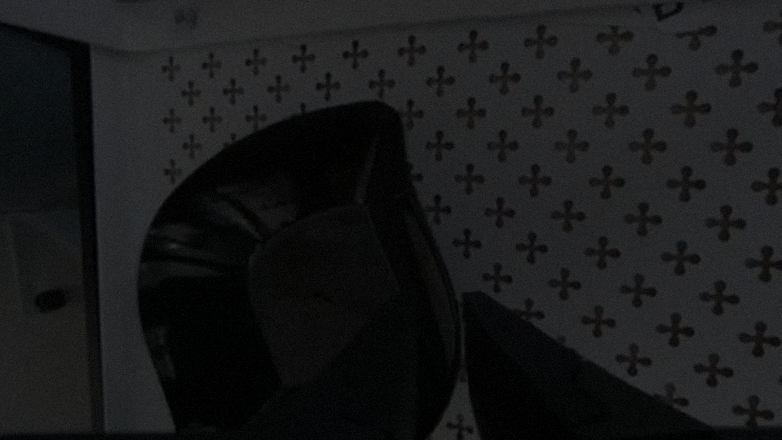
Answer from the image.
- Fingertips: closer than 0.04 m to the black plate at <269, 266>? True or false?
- False
